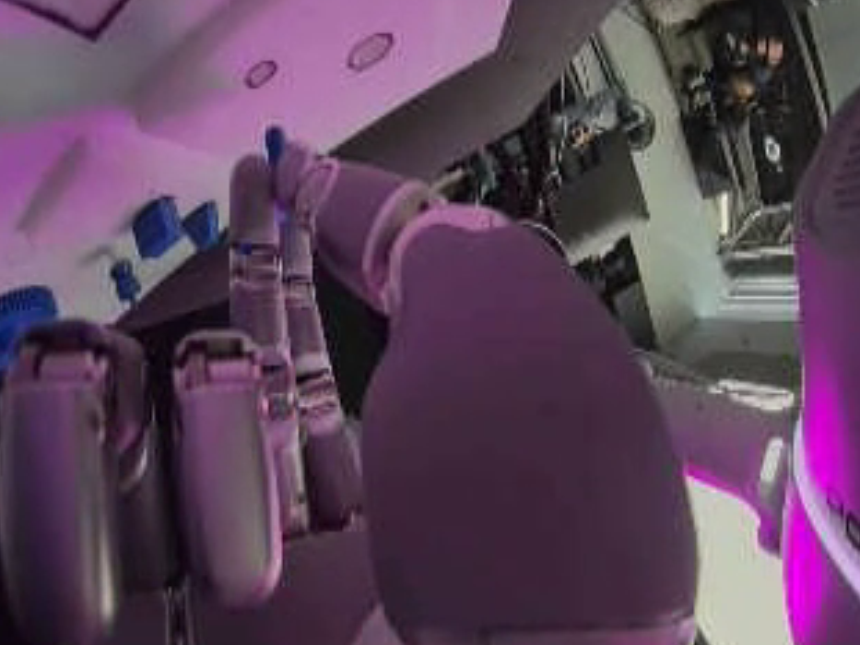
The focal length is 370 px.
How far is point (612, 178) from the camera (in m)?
1.328
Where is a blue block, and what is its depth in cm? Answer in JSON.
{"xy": [156, 228], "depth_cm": 15.5}
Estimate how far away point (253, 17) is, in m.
0.097
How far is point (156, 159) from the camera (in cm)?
13.3
